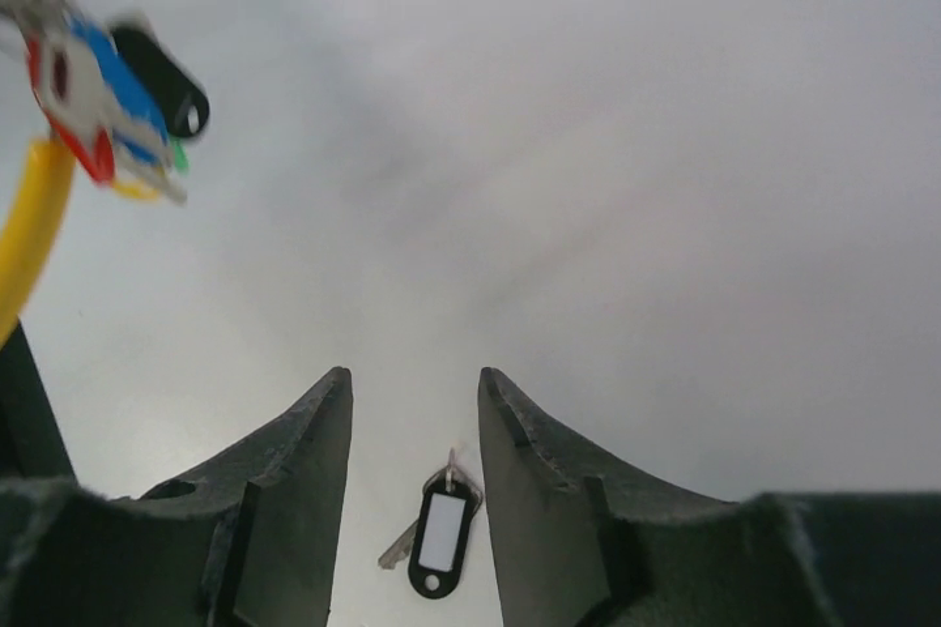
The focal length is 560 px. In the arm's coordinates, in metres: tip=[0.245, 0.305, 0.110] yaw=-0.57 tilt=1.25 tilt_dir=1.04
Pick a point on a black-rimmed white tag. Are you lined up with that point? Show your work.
Black-rimmed white tag: pixel (437, 529)
Where the gripper would land if lowered straight down: (451, 438)
Gap right in the image ≈ -0.006 m
Gap up in the image ≈ -0.038 m
Image right, in the arm's axes = (cos(yaw), sin(yaw)) = (cos(-0.57), sin(-0.57)) = (0.842, -0.540)
Image up, in the arm's axes = (-sin(yaw), cos(yaw)) = (0.540, 0.842)
Move = gap right * image right + gap up * image up = -0.006 * (0.842, -0.540) + (-0.038) * (0.540, 0.842) = (-0.026, -0.029) m
New position = tip + move = (0.245, 0.305) + (-0.026, -0.029) = (0.219, 0.276) m
Length of the move = sqrt((-0.026)^2 + (-0.029)^2) = 0.039 m
Lined up (within 0.02 m)? 0.039 >= 0.02, so no
